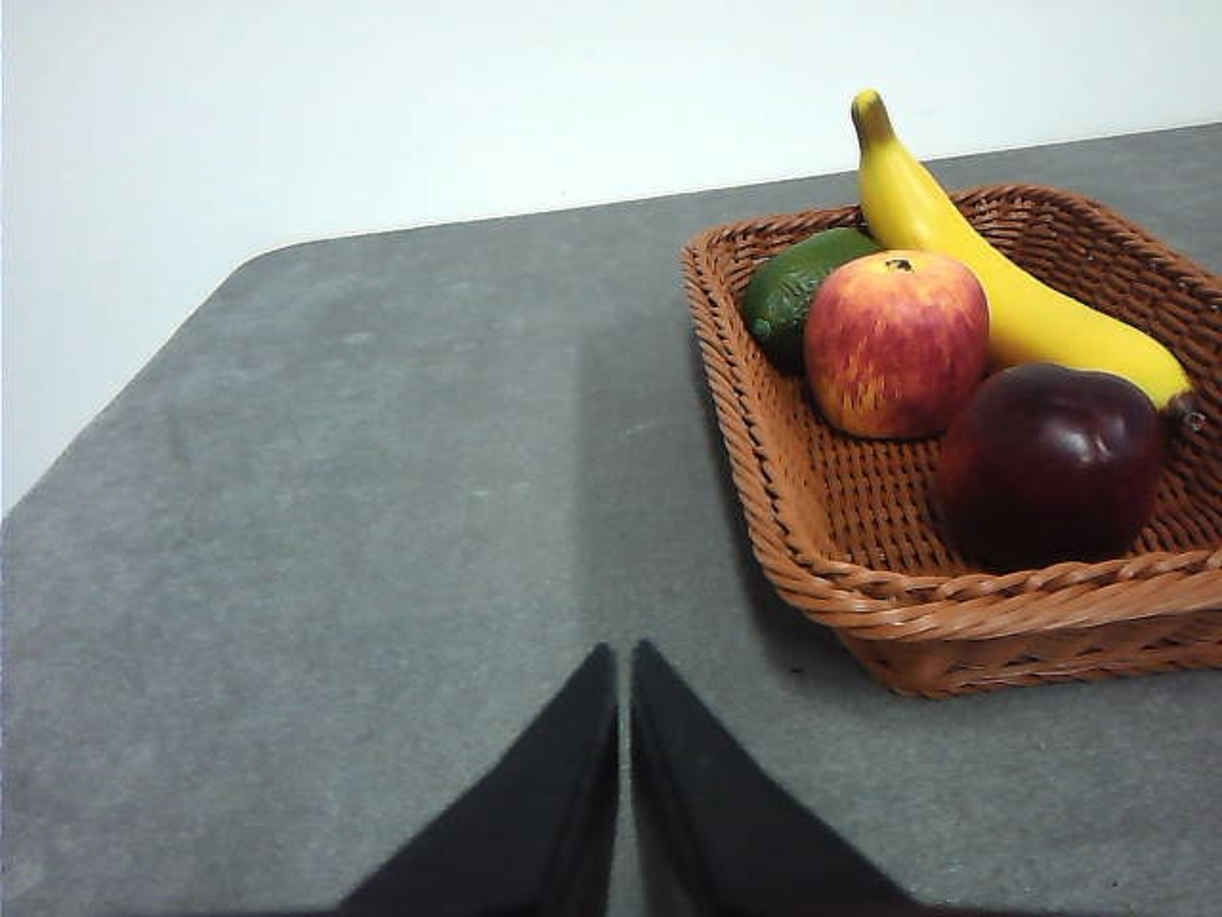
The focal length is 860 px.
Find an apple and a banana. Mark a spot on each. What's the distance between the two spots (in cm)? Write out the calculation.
Apple: at (898, 323), depth ≈ 31.4 cm
Banana: at (1037, 323), depth ≈ 34.1 cm
Difference across the image ≈ 6.3 cm
Depth difference = 34.1 - 31.4 = 2.7 cm
Total distance = √(difference across the image² + depth difference²) = √(6.3² + 2.7²) = 6.9 cm
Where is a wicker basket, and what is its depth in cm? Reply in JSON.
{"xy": [846, 543], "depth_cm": 30.1}
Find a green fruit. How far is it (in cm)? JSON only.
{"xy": [783, 287], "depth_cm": 38.0}
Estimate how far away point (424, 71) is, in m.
0.647
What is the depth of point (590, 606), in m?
0.304
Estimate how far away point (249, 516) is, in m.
0.375
